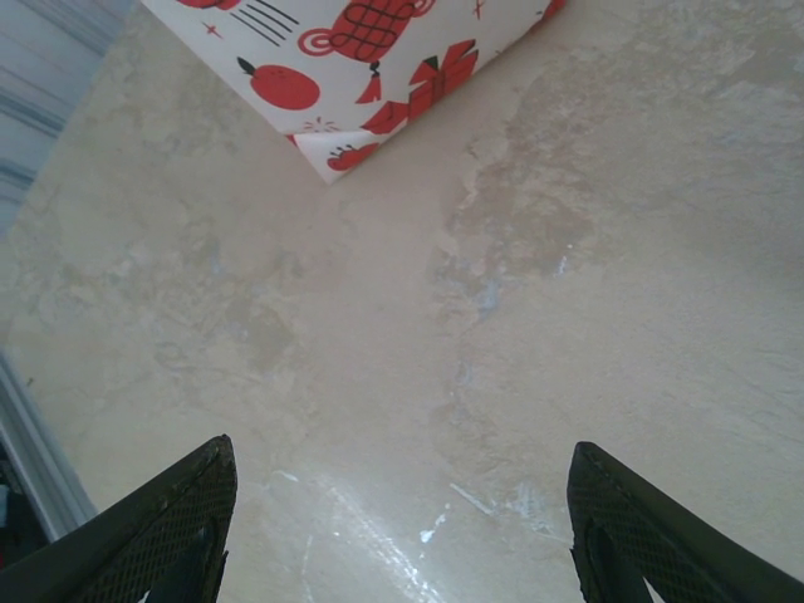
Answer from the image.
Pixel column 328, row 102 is 0.083 metres above the table.
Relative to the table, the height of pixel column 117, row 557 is 0.220 metres.
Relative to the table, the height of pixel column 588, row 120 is 0.000 metres.
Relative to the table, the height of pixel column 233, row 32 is 0.140 metres.
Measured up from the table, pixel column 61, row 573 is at 0.225 metres.
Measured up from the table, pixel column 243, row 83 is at 0.110 metres.
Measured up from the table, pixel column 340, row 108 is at 0.074 metres.
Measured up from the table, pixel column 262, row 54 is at 0.125 metres.
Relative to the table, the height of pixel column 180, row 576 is 0.199 metres.
